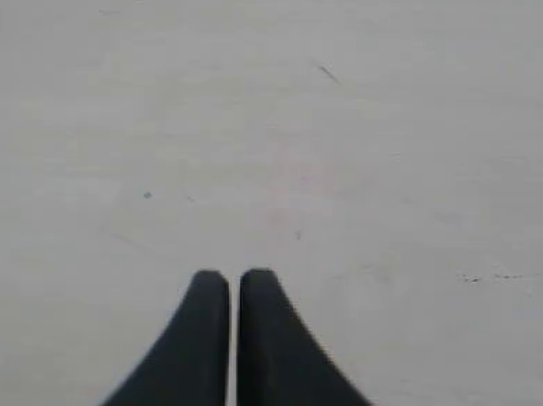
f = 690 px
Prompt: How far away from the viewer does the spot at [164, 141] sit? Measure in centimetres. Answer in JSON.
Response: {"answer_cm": 41.4}

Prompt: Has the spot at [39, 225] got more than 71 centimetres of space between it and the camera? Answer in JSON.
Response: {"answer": false}

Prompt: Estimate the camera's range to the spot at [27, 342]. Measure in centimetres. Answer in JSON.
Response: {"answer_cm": 31.1}

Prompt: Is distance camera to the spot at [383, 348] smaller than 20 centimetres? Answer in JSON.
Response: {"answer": false}

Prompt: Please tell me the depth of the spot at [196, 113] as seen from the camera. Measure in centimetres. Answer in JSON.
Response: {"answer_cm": 43.3}

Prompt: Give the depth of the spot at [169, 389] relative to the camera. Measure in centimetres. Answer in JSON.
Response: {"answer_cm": 8.0}

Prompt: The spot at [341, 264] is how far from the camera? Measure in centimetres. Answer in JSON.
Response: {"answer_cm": 33.9}

